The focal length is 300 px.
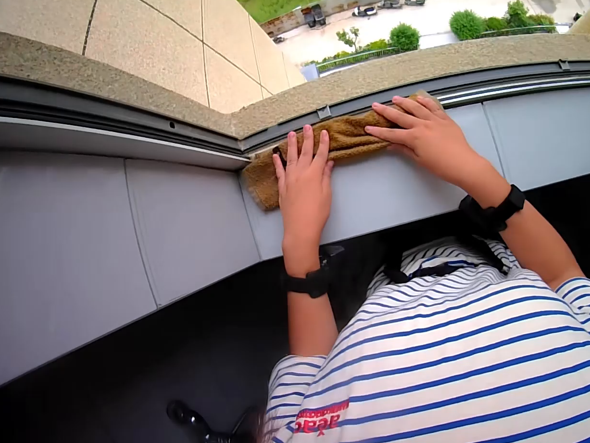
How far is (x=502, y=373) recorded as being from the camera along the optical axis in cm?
14.1

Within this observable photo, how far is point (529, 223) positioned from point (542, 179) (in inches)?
5.43

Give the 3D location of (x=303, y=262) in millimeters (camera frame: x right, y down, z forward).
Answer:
(11, 54, 388)

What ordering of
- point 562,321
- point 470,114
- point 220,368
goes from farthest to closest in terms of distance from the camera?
point 220,368 → point 470,114 → point 562,321

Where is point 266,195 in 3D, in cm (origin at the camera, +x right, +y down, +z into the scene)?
(-4.7, -4.2, 47.6)

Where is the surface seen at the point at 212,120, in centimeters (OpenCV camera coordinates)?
(-16.1, -18.7, 52.2)

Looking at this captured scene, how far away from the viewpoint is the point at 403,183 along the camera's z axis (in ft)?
1.370

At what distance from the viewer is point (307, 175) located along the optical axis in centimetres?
40.8

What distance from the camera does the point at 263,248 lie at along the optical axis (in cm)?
51.5

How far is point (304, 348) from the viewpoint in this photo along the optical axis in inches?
15.44

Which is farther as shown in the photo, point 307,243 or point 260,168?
point 260,168

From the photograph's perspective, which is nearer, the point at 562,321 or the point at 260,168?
the point at 562,321

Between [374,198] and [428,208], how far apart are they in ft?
0.279

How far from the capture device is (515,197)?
28.4cm

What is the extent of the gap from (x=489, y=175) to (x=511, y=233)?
3.15 inches

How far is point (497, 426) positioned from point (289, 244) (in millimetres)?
320

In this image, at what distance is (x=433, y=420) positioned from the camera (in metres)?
0.143

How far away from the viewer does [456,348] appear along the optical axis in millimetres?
184

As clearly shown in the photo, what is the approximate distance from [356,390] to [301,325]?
19.6 cm

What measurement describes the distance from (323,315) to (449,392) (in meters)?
0.251

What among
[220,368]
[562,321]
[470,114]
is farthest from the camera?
[220,368]

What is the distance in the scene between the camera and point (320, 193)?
1.318 ft
